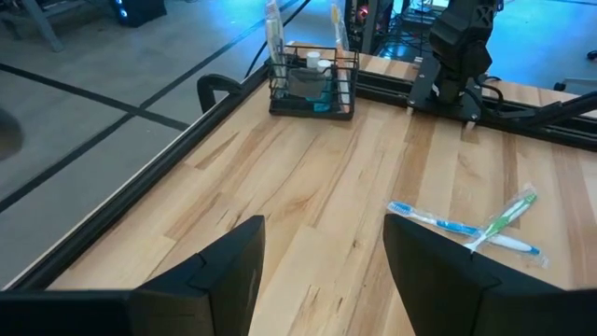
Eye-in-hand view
* **the toothbrush at pixel x=519, y=247 left/right from fingers (centimetres):** 26 right
* **in-plane offset from the gripper's centerline to the dark holder at pixel x=295, y=85 (centimetres):** 2 left, 2 up
* **the toothbrush at pixel x=519, y=247 up/down from approach axis (gripper frame) (centimetres):** 16 down
